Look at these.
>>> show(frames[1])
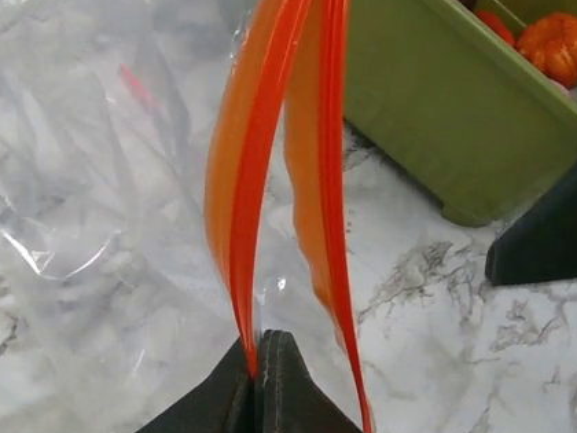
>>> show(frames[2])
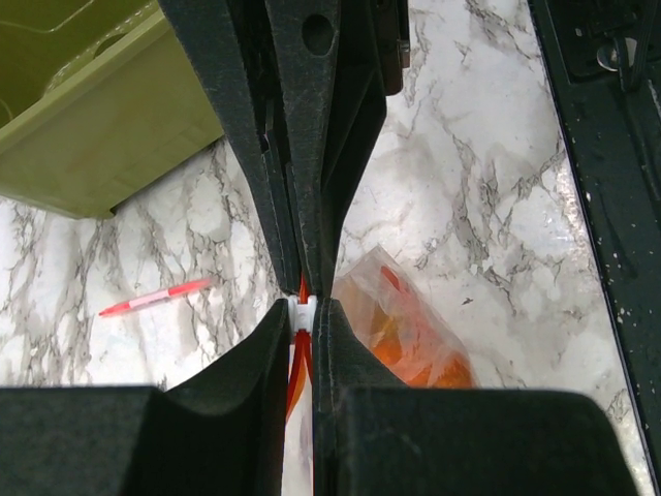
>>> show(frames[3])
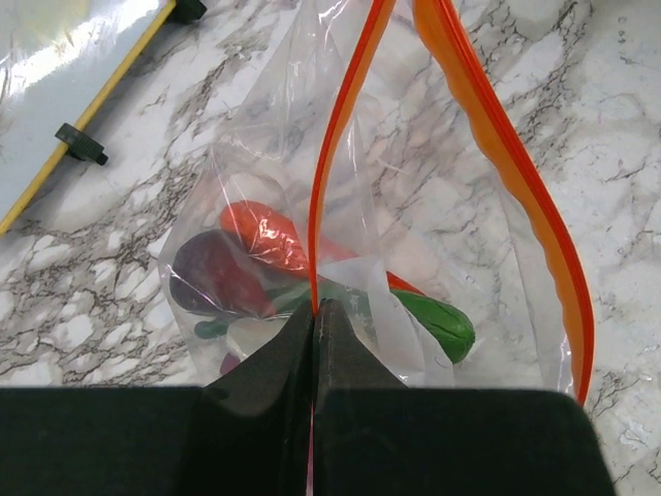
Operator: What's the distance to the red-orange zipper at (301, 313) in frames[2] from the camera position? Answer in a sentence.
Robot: The estimated depth of the red-orange zipper at (301, 313) in frames[2] from the camera is 13.6 cm.
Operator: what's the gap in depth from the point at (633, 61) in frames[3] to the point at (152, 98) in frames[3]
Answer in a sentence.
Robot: Relative to the camera, the point at (152, 98) in frames[3] is deeper than the point at (633, 61) in frames[3] by 7.2 cm.
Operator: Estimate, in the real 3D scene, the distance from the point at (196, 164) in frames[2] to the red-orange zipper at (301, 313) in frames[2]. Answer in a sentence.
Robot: The distance from the point at (196, 164) in frames[2] to the red-orange zipper at (301, 313) in frames[2] is 38.3 cm.
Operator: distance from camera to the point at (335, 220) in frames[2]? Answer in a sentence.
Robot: Seen from the camera, the point at (335, 220) in frames[2] lies at a depth of 15.4 cm.
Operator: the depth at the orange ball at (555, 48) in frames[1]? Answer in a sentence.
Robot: The distance from the camera to the orange ball at (555, 48) in frames[1] is 57.1 cm.
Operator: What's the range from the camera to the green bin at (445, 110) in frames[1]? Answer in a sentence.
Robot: The depth of the green bin at (445, 110) in frames[1] is 45.6 cm.
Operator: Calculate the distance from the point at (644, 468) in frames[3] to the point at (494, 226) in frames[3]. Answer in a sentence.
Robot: The distance of the point at (644, 468) in frames[3] from the point at (494, 226) in frames[3] is about 15.2 cm.
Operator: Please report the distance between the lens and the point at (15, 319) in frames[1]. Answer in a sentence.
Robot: The point at (15, 319) in frames[1] sits 35.0 cm from the camera.
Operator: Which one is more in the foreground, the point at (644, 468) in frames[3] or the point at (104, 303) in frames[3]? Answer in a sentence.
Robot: In the comparison between the point at (644, 468) in frames[3] and the point at (104, 303) in frames[3], the closer to the camera is the point at (644, 468) in frames[3].
